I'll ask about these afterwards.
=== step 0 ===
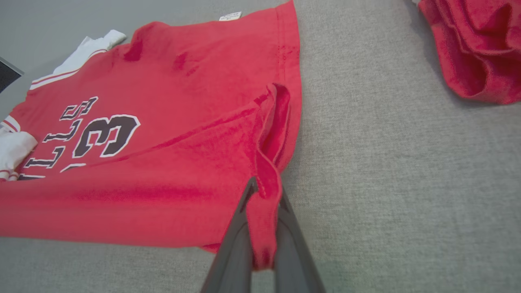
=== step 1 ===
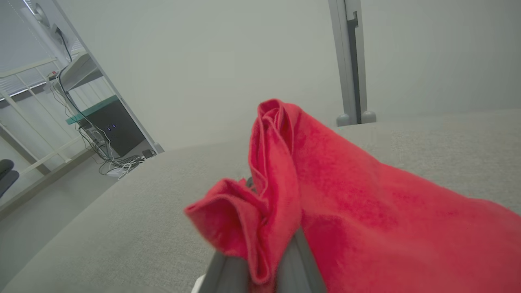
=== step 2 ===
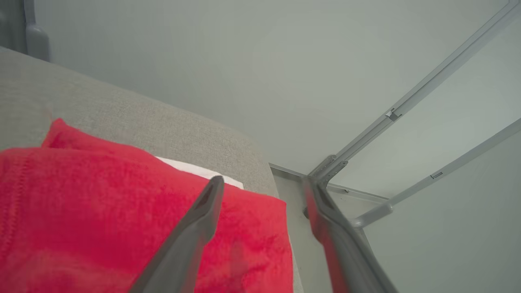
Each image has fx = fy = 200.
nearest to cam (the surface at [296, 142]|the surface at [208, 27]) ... the surface at [208, 27]
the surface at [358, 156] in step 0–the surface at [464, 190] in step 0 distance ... 5.5 cm
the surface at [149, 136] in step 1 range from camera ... 109.4 cm
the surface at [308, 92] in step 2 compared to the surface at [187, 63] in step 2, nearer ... the surface at [187, 63] in step 2
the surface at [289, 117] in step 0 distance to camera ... 13.2 cm
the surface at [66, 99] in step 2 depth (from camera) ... 20.6 cm
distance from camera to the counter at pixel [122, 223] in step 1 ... 32.7 cm
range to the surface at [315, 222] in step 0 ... 11.3 cm
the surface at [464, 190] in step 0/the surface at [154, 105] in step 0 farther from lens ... the surface at [154, 105] in step 0
